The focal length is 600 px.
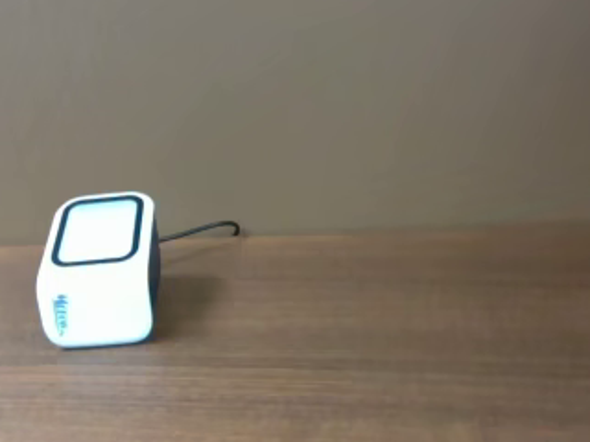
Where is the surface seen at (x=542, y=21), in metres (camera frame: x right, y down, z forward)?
(0.207, -0.168, 0.540)

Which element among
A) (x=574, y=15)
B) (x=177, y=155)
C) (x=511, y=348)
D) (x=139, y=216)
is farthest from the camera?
(x=177, y=155)

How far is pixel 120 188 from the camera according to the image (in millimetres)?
629

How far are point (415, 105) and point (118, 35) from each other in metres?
0.287

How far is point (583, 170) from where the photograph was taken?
0.592 meters

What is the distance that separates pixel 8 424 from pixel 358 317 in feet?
0.885

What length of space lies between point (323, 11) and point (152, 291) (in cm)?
28.9

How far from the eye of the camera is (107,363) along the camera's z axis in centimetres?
43.7

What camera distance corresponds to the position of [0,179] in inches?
24.90

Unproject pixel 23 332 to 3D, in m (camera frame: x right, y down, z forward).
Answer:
(-0.234, 0.096, 0.486)

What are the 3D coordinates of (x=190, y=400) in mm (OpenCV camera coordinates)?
(-71, 122, 393)

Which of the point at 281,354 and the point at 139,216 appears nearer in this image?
the point at 281,354

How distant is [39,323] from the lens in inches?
19.60

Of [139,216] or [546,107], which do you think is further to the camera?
[546,107]

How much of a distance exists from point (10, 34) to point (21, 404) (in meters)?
0.367

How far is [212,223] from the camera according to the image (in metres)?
0.639

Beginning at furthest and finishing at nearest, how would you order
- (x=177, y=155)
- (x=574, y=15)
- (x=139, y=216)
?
(x=177, y=155), (x=574, y=15), (x=139, y=216)

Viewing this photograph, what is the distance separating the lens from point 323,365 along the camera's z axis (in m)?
0.424

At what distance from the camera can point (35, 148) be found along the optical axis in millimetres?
616

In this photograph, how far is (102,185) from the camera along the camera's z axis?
0.628 meters

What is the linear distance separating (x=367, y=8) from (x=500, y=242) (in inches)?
9.71

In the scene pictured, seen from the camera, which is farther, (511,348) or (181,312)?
(181,312)

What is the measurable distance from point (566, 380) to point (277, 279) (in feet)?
0.810
